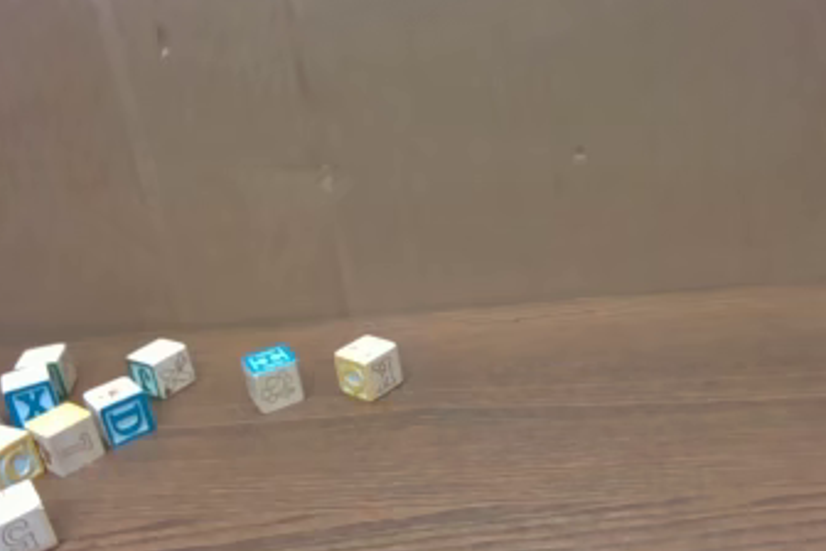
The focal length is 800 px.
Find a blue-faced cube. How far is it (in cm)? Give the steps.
Pixel: (271, 372)
Edge pixels: (265, 350), (280, 410)
Span in the image = √((280 − 265)² + (410 − 350)²) = 62 px
Physical span ≈ 4.0 cm
Distance = focal length × physical span / span in the image = 800 × 4.0 / 62 = 51.6 cm
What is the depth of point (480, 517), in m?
0.399
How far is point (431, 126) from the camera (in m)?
0.579
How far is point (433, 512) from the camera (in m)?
0.408
